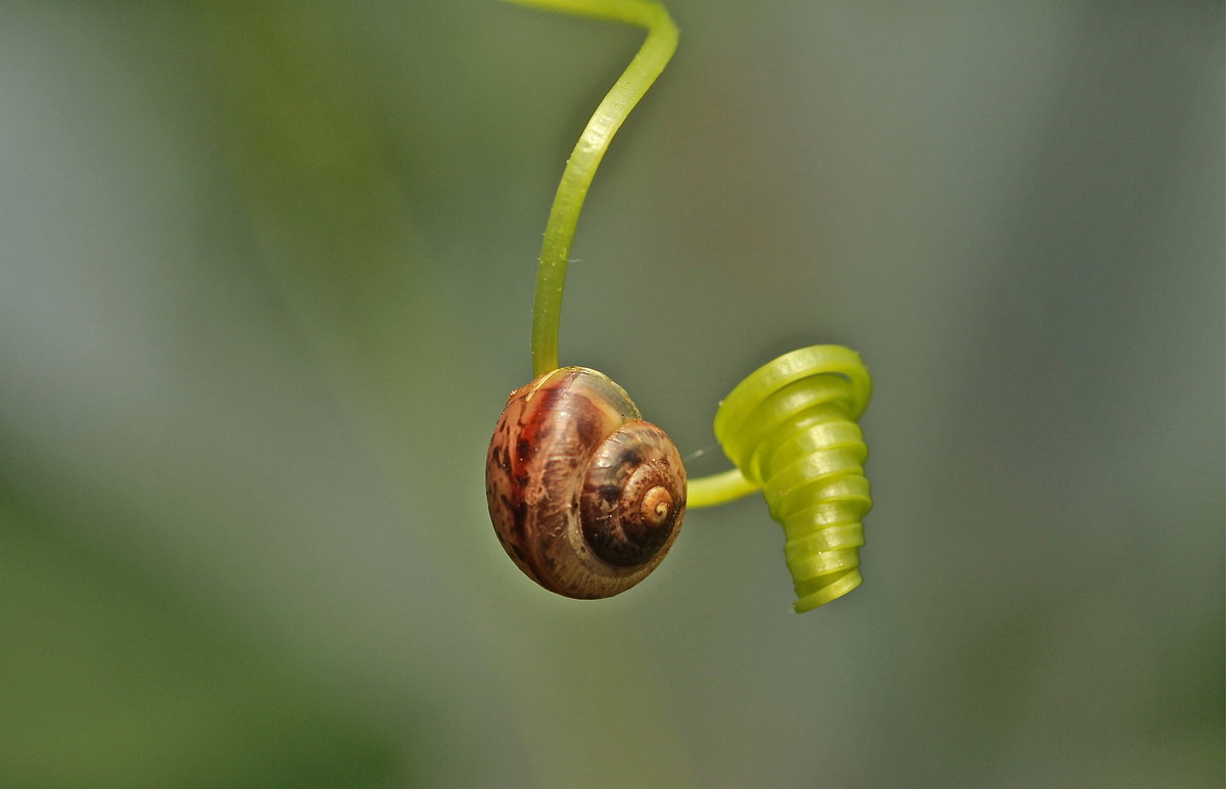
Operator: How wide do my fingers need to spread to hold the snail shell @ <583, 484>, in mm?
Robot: ~13 millimeters.
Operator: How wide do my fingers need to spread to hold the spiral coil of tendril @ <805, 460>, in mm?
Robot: ~7 millimeters.
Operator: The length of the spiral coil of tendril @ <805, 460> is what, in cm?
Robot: ~1.5 centimeters.
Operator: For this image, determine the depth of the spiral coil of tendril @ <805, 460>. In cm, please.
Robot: ~7.9 centimeters.
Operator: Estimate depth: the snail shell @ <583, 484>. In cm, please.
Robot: ~7.5 centimeters.
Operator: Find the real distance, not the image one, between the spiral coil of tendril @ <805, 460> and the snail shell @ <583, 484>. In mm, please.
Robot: ~13 millimeters.
